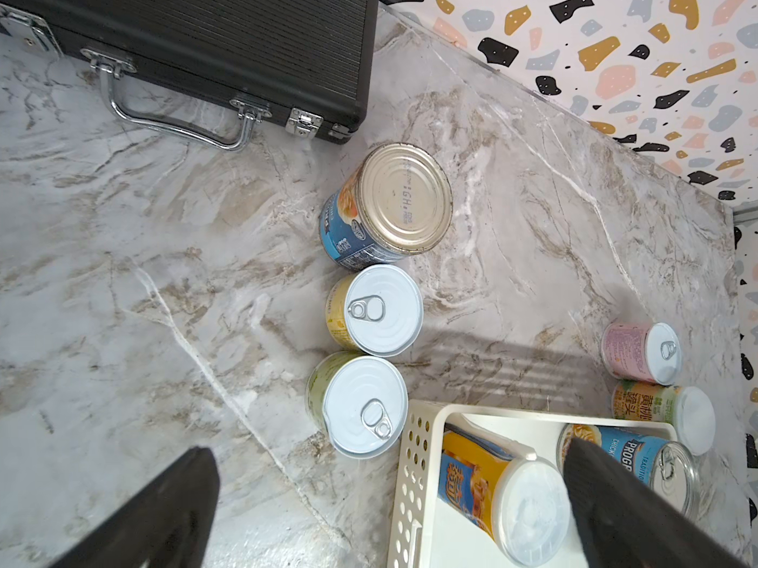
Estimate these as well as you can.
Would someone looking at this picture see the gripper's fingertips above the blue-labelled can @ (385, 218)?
no

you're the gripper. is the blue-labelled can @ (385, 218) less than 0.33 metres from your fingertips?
yes

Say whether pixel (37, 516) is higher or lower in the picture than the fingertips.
lower

